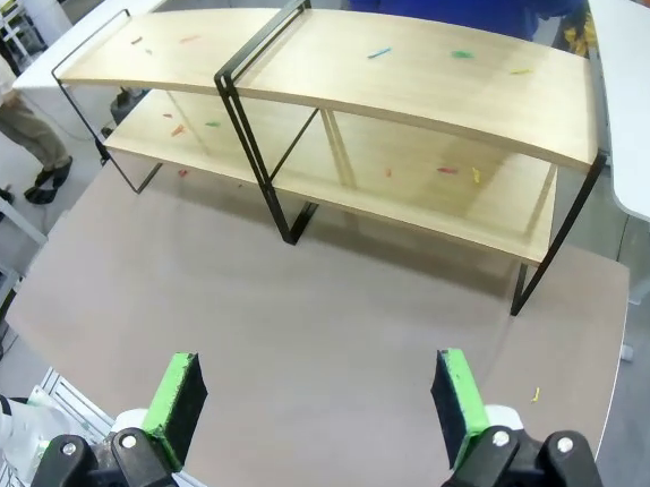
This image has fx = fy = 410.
**Could you tell me how far apart the spot at 458,95 and the spot at 34,76 really are in cm?**
182.8

**Depth reading at the spot at 590,227 in cm?**
147.9

**Compute the depth of the spot at 34,76 in camera coordinates. [cm]**
137.9

**Tell me: the spot at 458,95 or the spot at 352,449, which is nearer the camera?**
spot at 458,95

